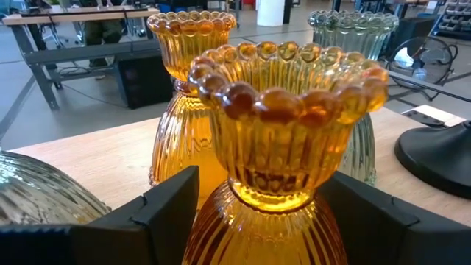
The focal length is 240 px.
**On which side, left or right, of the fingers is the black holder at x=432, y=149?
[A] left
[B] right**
B

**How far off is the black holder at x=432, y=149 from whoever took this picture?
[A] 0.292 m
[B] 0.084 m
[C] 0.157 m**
C

